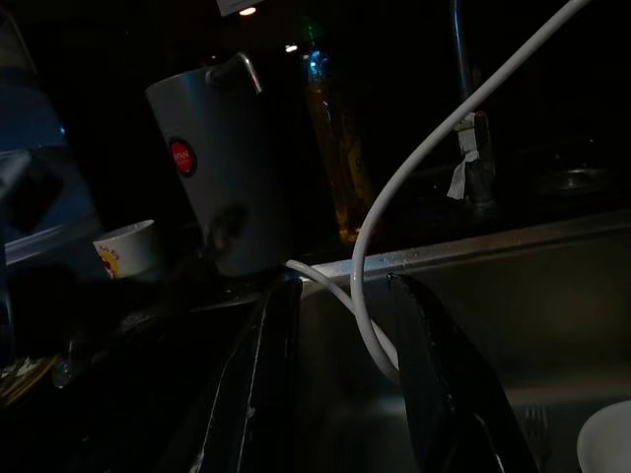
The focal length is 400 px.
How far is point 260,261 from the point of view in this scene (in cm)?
48.5

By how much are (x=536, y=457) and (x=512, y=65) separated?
384mm

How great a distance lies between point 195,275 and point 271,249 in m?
0.135

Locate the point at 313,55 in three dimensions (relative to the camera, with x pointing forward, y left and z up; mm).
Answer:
(460, 5, 198)

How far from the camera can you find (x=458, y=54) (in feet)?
1.433

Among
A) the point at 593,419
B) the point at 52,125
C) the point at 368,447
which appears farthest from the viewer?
the point at 52,125

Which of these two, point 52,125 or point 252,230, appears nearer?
point 252,230

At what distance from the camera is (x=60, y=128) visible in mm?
581

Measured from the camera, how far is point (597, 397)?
1.444 feet

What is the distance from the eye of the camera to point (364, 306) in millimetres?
328

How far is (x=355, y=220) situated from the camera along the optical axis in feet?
1.661

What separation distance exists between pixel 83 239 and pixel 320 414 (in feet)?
1.274

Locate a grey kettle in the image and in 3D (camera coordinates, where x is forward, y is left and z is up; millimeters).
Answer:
(226, 168), at (449, 102, 68)

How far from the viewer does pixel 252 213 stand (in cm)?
46.9

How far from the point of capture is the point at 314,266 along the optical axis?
49.8 cm

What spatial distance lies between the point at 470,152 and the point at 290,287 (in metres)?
0.410

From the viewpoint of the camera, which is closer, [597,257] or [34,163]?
[597,257]

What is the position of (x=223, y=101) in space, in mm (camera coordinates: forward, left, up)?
(431, 101, 136)
